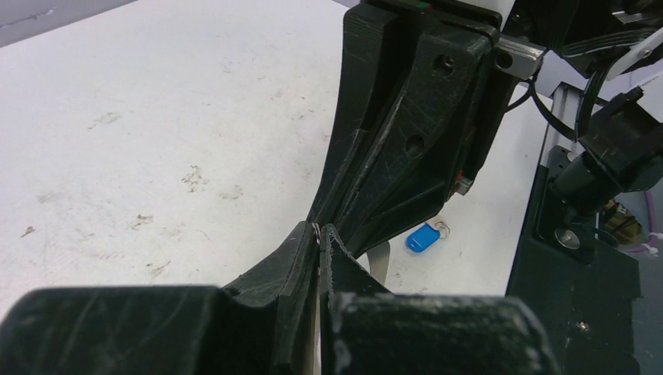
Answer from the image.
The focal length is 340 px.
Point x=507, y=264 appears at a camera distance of 38 centimetres.
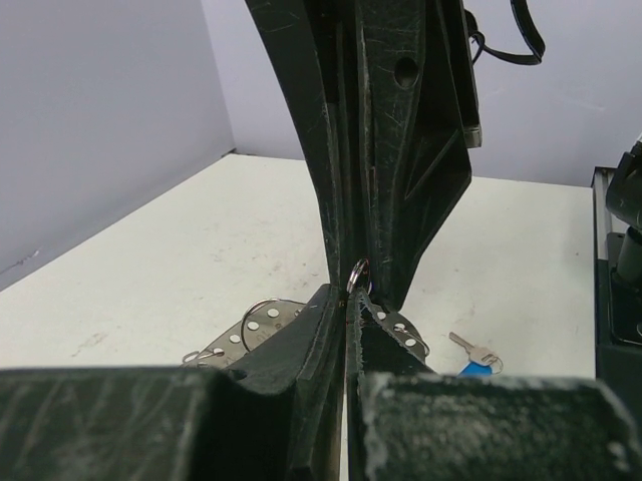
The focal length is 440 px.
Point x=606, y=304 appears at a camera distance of 43 centimetres.
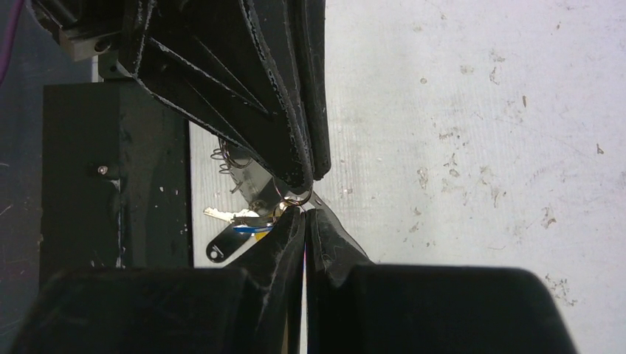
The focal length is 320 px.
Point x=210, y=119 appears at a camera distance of 13 centimetres.
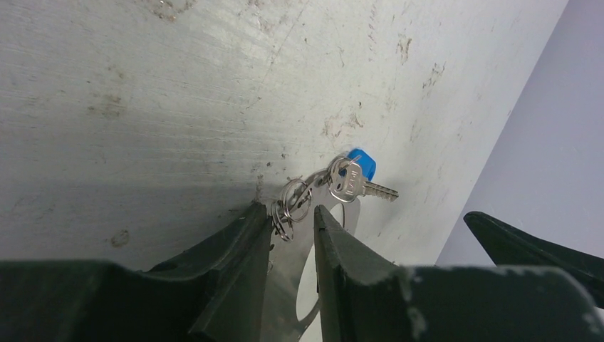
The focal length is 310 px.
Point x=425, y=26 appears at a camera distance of 20 centimetres.
